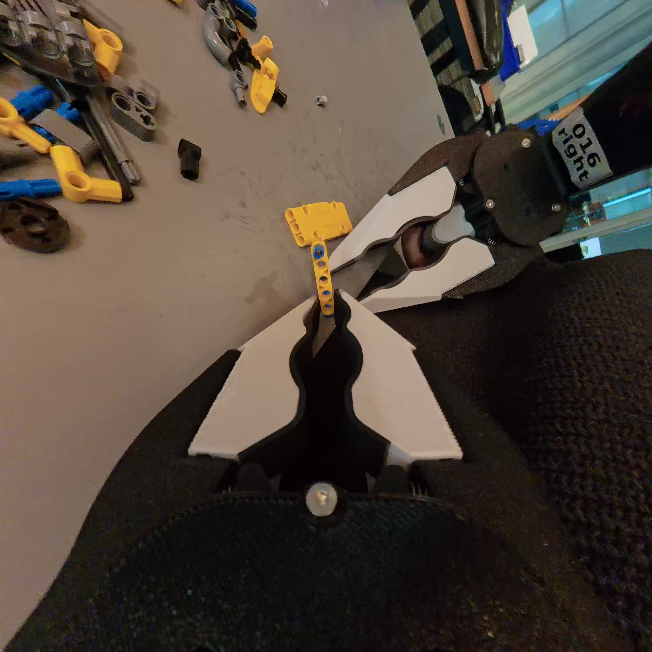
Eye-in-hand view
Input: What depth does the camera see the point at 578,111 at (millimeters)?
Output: 141 mm
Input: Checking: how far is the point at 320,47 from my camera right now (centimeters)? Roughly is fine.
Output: 23 cm
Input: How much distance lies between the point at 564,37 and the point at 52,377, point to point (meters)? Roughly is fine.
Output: 7.30 m
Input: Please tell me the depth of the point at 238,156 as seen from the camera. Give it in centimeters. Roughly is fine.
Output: 15 cm
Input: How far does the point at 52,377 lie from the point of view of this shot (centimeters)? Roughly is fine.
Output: 8 cm
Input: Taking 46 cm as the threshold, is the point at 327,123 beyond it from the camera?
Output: Nope
